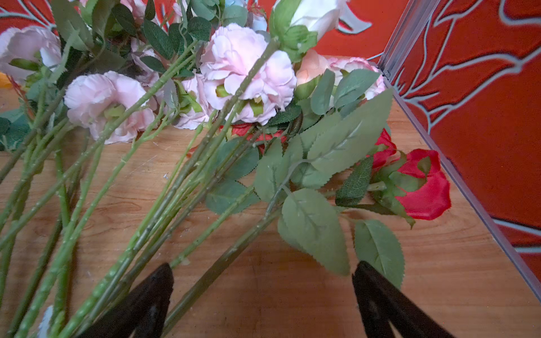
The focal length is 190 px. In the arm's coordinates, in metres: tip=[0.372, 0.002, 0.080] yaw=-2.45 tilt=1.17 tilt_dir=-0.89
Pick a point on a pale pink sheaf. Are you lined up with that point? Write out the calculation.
Pale pink sheaf: at (234, 49)
Going straight down, the gripper lands at: (258, 293)
Error right in the image ≈ -0.024 m
Error up in the image ≈ 0.138 m
Image right, in the arm's axes = (cos(yaw), sin(yaw)) = (cos(-2.45), sin(-2.45)) = (-0.770, -0.638)
Image up, in the arm's axes = (-sin(yaw), cos(yaw)) = (0.638, -0.770)
Move = error right × image right + error up × image up = -0.024 × (-0.770, -0.638) + 0.138 × (0.638, -0.770) = (0.107, -0.091) m
Goal = tip + move = (0.372, 0.002) + (0.107, -0.091) = (0.479, -0.089) m
Length of the move = √(0.107² + (-0.091)²) = 0.140 m
Lined up (within 0.02 m)? 0.140 ≥ 0.02, so no
